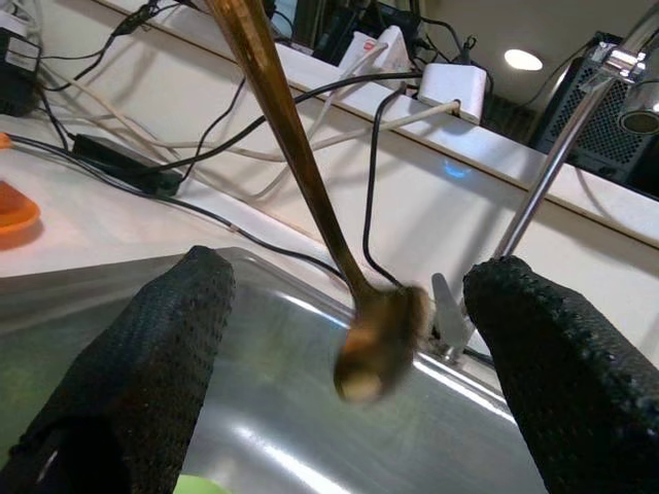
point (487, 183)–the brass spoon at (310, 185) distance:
40.0 cm.
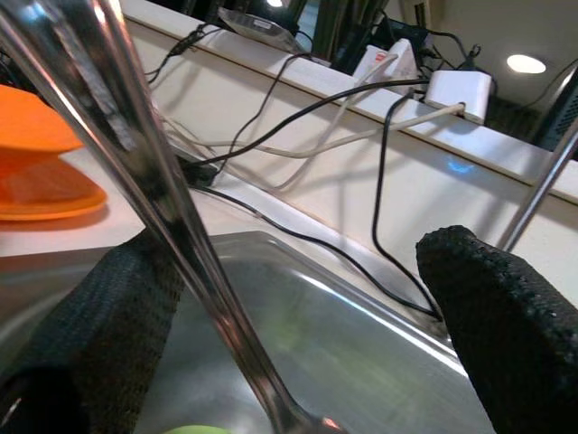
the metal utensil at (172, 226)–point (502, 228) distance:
45.1 cm.
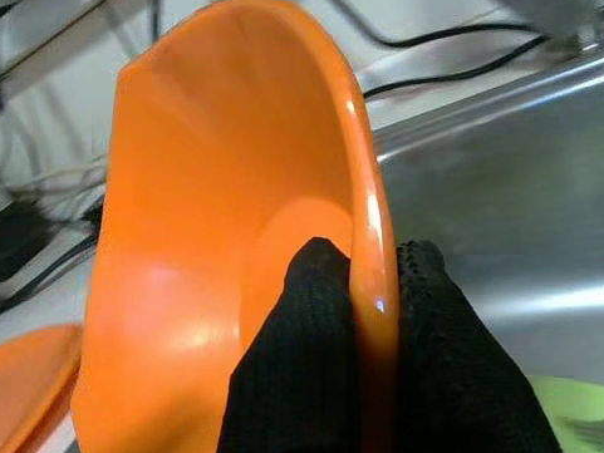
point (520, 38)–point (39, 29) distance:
44.7 cm.
